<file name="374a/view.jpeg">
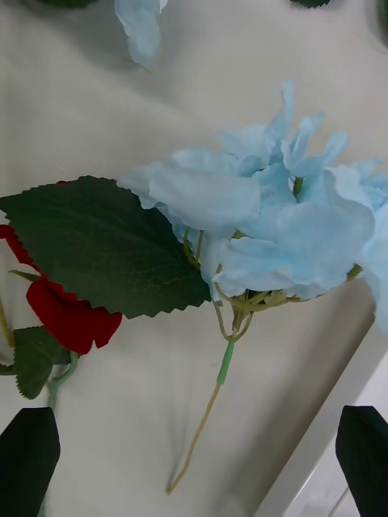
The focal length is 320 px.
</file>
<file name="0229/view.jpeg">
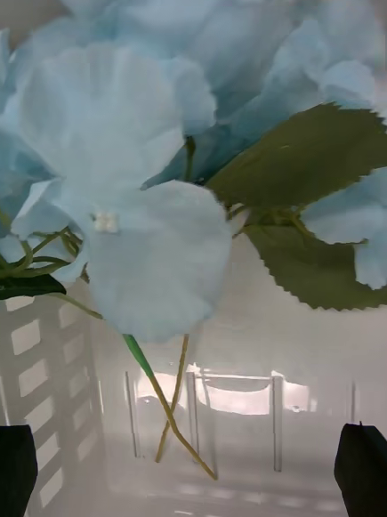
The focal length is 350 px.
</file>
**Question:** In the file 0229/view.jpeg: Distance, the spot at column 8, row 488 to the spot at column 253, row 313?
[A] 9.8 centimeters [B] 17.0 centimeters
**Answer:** [B]

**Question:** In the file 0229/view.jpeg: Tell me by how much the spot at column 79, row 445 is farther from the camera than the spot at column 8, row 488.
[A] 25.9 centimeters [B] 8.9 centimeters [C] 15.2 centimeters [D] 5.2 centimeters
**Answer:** [C]

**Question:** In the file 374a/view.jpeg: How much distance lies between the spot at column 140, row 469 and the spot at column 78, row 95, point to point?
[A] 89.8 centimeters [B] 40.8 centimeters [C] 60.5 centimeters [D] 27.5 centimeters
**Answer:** [D]

